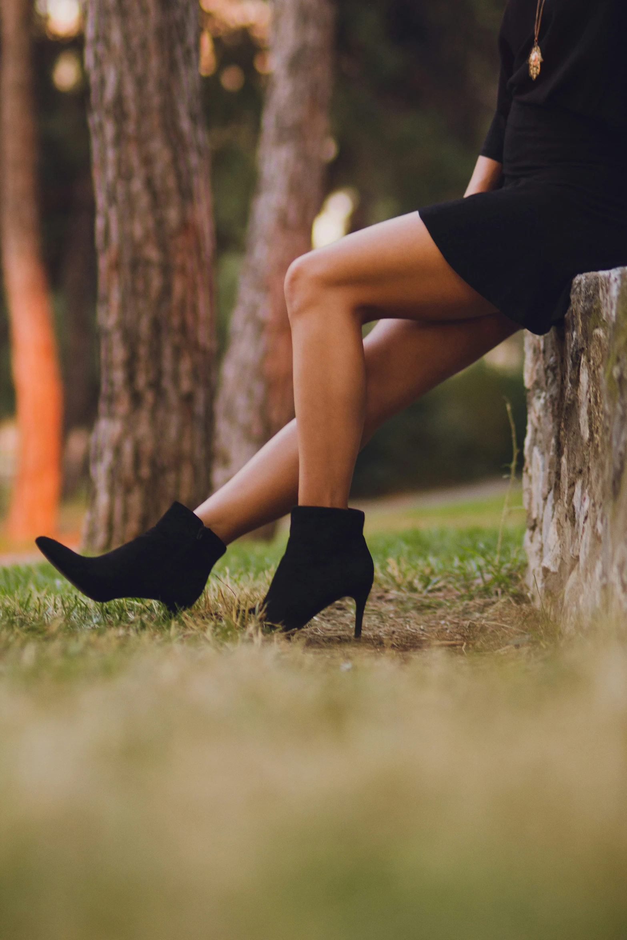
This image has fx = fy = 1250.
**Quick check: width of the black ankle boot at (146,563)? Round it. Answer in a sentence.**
The span of the black ankle boot at (146,563) from edge to edge is 0.1 m.

